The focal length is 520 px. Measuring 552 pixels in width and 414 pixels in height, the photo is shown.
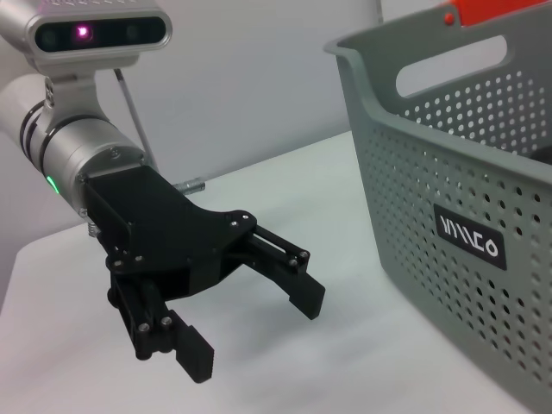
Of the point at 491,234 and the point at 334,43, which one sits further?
the point at 334,43

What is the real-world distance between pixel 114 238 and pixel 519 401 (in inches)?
9.59

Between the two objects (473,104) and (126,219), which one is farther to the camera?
(473,104)

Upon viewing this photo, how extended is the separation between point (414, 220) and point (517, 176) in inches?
4.58

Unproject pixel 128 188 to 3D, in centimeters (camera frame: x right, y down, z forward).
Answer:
(-9.1, -1.2, 31.5)

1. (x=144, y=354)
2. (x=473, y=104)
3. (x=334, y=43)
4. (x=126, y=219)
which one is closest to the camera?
(x=144, y=354)

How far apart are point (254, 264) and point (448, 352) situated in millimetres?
146

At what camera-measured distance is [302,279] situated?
0.952ft

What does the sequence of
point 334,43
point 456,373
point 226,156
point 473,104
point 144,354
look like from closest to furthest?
point 144,354 < point 456,373 < point 334,43 < point 473,104 < point 226,156

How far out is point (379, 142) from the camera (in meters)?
0.337

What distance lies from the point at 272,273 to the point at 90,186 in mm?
120

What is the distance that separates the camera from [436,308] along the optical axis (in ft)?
1.148

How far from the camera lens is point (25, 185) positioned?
0.689 meters

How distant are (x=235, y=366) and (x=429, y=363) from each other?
0.457 feet

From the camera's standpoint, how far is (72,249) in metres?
0.660

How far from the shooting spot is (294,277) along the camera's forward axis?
0.952ft

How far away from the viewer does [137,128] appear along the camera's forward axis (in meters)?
0.708

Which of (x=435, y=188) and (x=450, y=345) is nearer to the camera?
(x=435, y=188)

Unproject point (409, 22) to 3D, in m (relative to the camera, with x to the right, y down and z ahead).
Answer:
(0.101, -0.147, 0.415)

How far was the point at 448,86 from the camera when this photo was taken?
0.444 m

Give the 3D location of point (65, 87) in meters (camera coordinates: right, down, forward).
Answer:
(-0.134, -0.076, 0.328)

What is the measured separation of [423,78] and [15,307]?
1.894 feet

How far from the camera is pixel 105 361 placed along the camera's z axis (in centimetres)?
43.6
